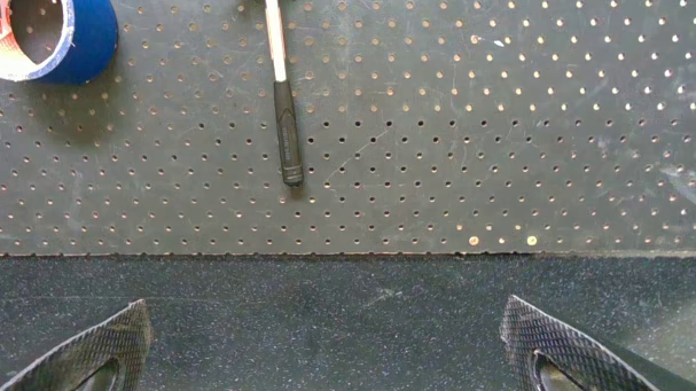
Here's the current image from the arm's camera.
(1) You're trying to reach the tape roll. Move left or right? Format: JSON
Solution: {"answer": "left"}
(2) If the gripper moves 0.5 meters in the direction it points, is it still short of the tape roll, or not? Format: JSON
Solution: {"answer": false}
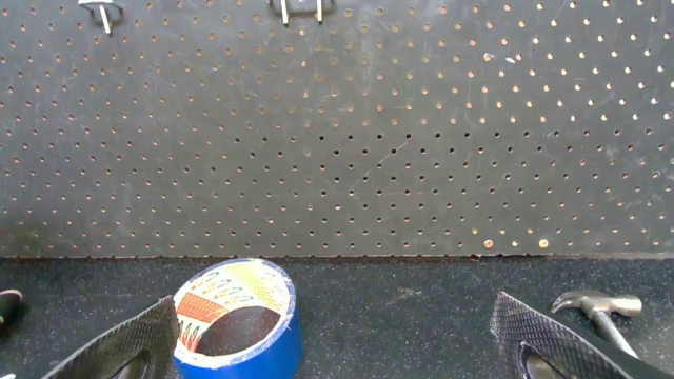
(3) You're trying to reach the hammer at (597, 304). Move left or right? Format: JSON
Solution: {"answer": "right"}
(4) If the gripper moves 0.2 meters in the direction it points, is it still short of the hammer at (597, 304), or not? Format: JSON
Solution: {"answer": false}
